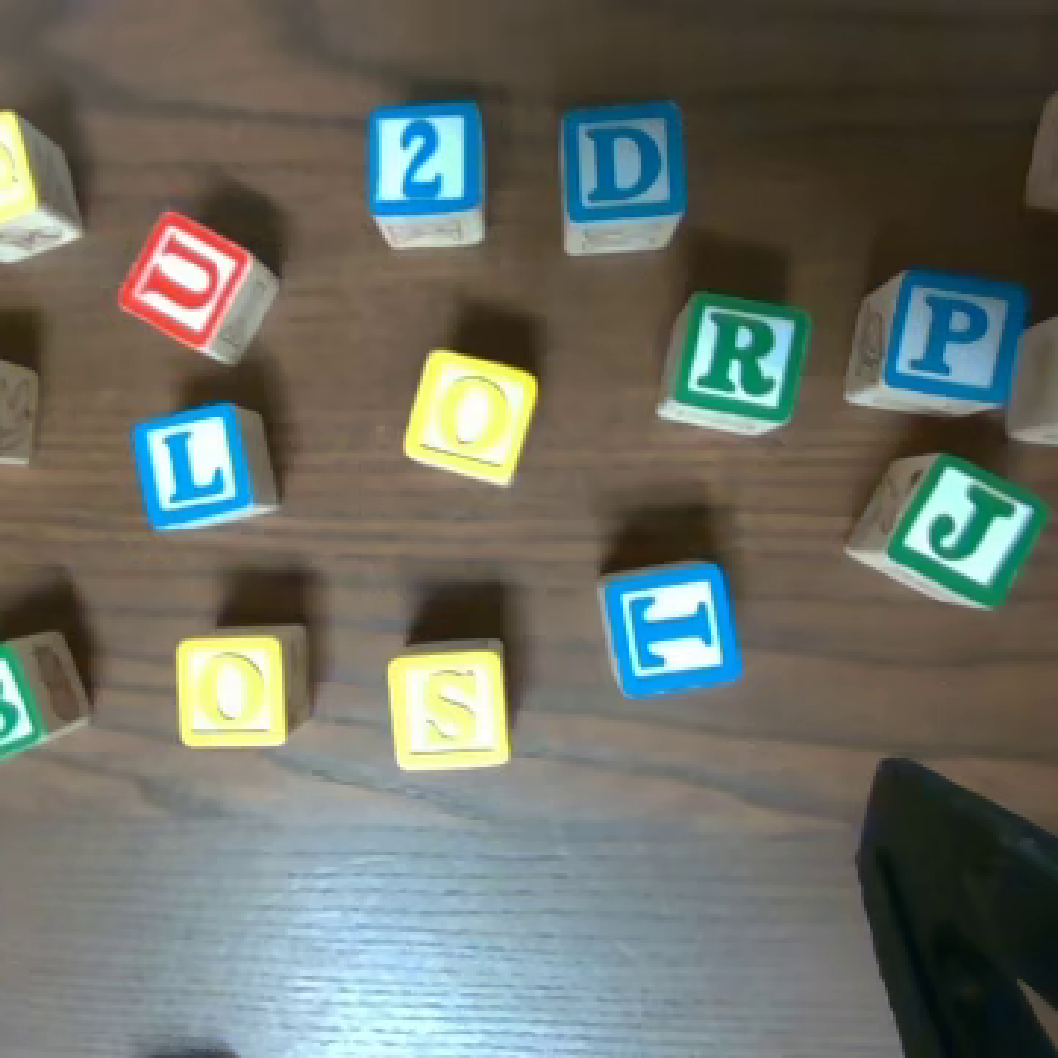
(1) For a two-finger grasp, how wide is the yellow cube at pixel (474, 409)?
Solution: The width across the yellow cube at pixel (474, 409) works out to 3.0 cm.
